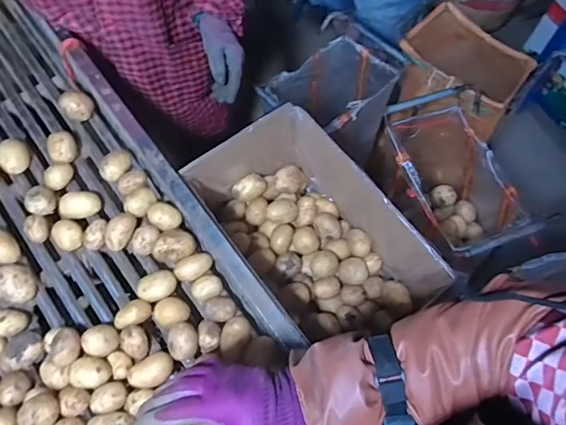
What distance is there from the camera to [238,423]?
16.85 inches

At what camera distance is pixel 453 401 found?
40.0 centimetres

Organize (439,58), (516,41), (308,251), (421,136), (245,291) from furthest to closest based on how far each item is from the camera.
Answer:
(516,41), (439,58), (421,136), (308,251), (245,291)

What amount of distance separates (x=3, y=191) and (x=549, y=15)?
163.9 centimetres

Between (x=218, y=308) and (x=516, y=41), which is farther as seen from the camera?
(x=516, y=41)

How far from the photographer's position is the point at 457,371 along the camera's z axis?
0.40m

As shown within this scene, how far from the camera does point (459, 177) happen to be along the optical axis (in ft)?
3.83

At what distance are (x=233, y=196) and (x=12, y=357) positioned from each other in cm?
42.8

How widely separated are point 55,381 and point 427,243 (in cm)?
55.5

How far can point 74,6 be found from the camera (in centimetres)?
76.1

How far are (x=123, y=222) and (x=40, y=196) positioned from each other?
0.13 m

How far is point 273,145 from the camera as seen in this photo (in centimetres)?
87.1

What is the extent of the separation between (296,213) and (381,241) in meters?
0.17

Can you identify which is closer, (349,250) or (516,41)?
(349,250)

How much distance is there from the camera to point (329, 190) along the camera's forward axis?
89.0 cm

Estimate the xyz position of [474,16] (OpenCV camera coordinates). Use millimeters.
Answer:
(646, -658, 1583)

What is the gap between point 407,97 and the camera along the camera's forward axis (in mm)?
1300

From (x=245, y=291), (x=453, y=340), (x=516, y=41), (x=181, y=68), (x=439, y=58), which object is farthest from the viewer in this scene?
(x=516, y=41)

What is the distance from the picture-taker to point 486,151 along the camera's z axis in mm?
961

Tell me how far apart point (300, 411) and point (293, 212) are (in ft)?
1.60

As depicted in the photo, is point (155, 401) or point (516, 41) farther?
point (516, 41)

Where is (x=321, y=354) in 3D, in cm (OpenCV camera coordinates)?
(3.7, 13.8, 45.7)

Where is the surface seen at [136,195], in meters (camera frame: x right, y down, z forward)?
(-0.227, -0.027, 0.737)
